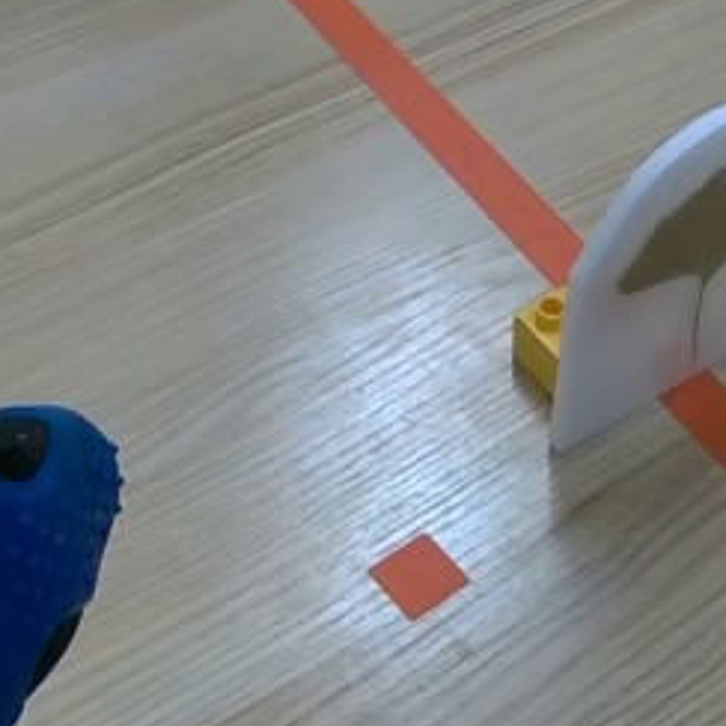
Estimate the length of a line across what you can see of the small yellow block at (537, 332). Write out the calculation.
Actual size ≈ 2.6 cm
Opposite edges: (532, 380), (542, 294)
Size in pixels = √((542 - 532)² + (380 - 294)²) = 87 px
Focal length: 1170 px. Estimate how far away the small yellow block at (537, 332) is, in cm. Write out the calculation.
Distance from the camera = focal length · actual size / size in pixels = 1170 · 2.6 / 87 = 35.0 cm
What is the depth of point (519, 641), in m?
0.308
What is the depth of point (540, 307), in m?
0.342
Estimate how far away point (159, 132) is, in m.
0.405
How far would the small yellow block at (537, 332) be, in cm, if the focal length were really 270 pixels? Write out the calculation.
Distance from the camera = focal length · actual size / size in pixels = 270 · 2.6 / 87 = 8.1 cm
